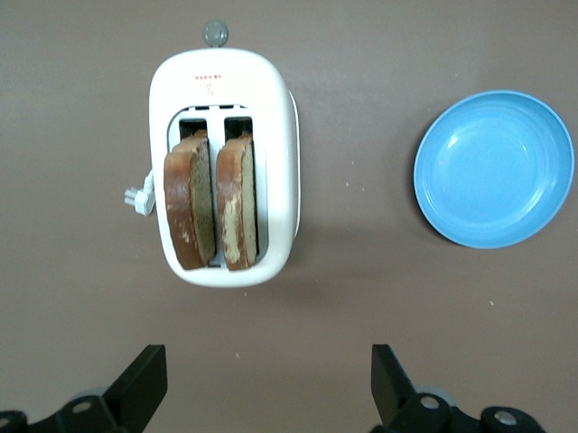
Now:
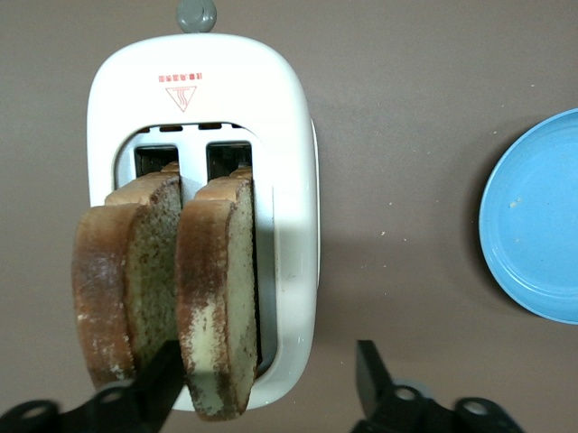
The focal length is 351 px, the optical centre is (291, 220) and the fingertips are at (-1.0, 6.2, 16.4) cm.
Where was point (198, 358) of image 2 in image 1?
[228, 227]
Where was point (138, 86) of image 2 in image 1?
[182, 82]
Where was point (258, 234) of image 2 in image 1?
[256, 175]
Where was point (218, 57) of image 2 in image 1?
[231, 64]
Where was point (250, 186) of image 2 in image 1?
[251, 144]
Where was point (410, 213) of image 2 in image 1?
[367, 169]
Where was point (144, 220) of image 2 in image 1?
[195, 161]
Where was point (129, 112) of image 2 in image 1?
[176, 98]
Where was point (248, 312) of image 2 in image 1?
[252, 217]
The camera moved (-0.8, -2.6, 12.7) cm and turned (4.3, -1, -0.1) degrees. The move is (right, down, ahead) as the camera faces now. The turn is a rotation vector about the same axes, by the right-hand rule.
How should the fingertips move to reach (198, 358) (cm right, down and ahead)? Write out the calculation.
Same point in image 1: (228, 227)
Lens distortion: small
With the camera's turn undone = (228, 227) rotated by (-4.3, 1, 0.1) degrees = (234, 253)
Disparity in y = 253 - 358 = -105 px
Pixels from centre = 253 - 220 = 33 px
Depth = (focal length * move down - pixels from centre * move ahead) / disparity = (351 * (-2.6) - 33 * 12.7) / (-105) = (-912.6 - 419.1) / (-105) = -1331.7 / (-105) = 12.7 cm
Right of the camera = (x - centre x) * depth / focal length = (198 - 291) * 12.7 / 351 = -3.4 cm
Down from the camera = (y - centre y) * depth / focal length = (358 - 220) * 12.7 / 351 = 5.0 cm
Offset = (right, down, depth) - fingertips = (-3.4, 5.0, 12.7) - (-1.0, 6.2, 16.4) = (-2.4, -1.2, -3.7) cm
Between the fingers? maybe
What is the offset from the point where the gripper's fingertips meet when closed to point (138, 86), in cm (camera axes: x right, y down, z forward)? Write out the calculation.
Same point in image 1: (182, 82)
Lens distortion: small
With the camera's turn undone = (182, 82) rotated by (-4.3, 1, 0.1) degrees = (192, 112)
Disparity in x = 192 - 138 = 54 px
Pixels from centre = 192 - 291 = -99 px
Depth = (focal length * move right - pixels from centre * move ahead) / disparity = (351 * (-0.8) - (-99) * 12.7) / 54 = (-280.8 - (-1257.3)) / 54 = 976.5 / 54 = 18.1 cm
Right of the camera = (x - centre x) * depth / focal length = (138 - 291) * 18.1 / 351 = -7.9 cm
Down from the camera = (y - centre y) * depth / focal length = (86 - 220) * 18.1 / 351 = -6.9 cm
Offset = (right, down, depth) - fingertips = (-7.9, -6.9, 18.1) - (-1.0, 6.2, 16.4) = (-6.9, -13.1, 1.7) cm
Between the fingers? no
